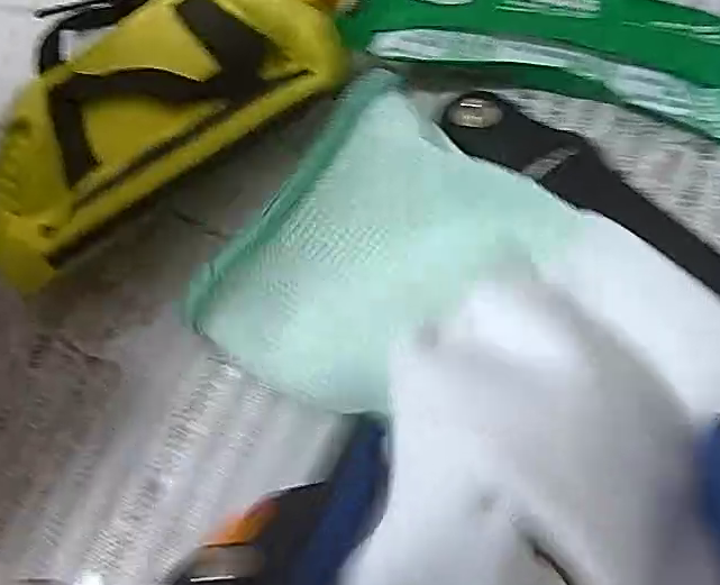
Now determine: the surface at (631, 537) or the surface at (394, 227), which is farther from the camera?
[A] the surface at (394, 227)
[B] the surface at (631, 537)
A
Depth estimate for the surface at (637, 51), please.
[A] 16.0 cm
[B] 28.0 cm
A
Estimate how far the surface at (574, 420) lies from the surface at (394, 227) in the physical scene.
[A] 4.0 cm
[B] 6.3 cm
B
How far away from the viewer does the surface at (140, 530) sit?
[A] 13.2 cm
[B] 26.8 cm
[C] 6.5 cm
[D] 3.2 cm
A
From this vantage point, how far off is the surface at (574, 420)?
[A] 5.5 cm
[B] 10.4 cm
B
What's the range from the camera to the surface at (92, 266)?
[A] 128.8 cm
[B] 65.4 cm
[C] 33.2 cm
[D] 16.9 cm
D
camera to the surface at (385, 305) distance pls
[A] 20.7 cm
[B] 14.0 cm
B
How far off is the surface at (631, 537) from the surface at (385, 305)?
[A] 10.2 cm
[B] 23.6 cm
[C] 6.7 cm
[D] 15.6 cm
C
